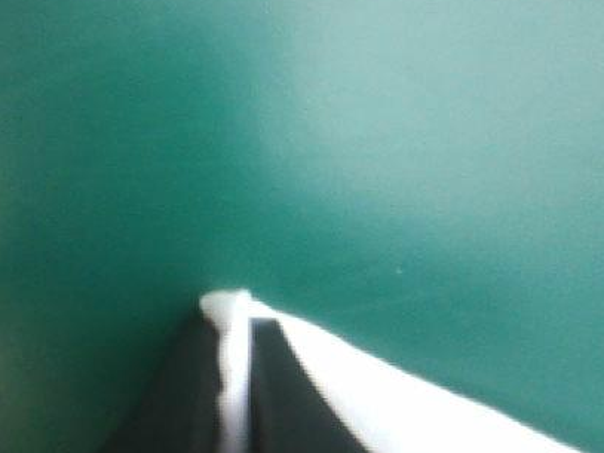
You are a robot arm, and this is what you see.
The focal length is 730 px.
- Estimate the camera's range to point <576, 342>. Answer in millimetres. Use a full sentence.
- Relative to the camera, point <576, 342> sits at a depth of 127 millimetres.
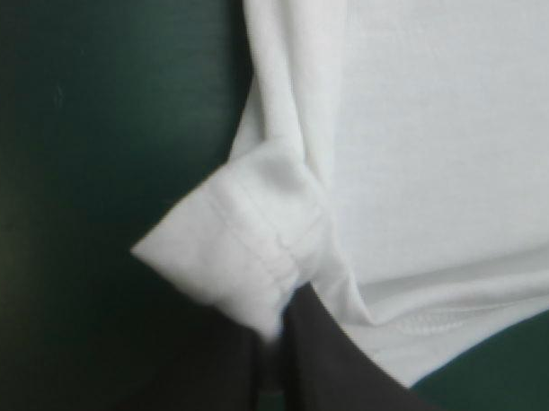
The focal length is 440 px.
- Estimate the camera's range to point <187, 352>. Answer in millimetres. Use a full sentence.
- Relative to the camera, point <187, 352> sits at a depth of 80 millimetres.
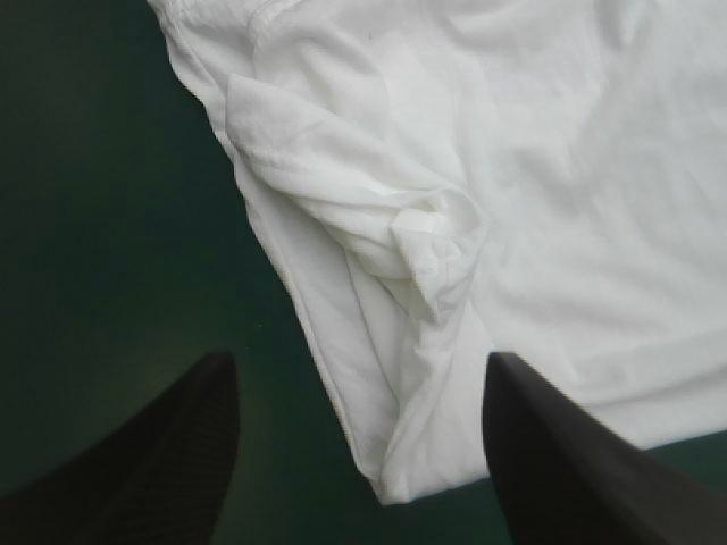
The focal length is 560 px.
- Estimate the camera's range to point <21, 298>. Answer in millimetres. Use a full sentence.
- Relative to the camera, point <21, 298> sits at a depth of 304 millimetres.
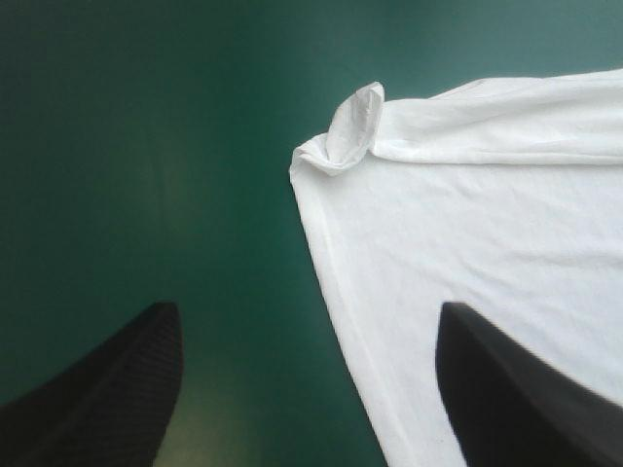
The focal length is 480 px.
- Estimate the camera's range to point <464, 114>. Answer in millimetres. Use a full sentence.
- Relative to the camera, point <464, 114> sits at a depth of 399 millimetres.
